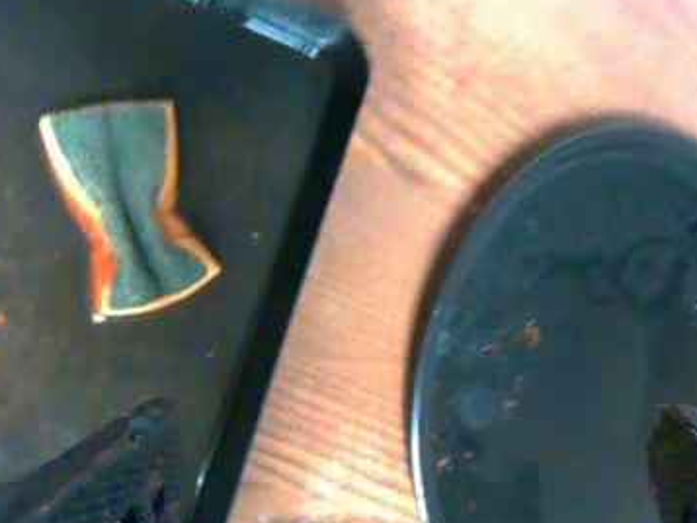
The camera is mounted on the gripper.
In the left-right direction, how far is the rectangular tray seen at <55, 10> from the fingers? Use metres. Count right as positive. -0.167
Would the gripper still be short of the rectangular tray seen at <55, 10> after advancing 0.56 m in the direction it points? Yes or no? No
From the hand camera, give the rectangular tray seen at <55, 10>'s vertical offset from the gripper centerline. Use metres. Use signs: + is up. +0.027
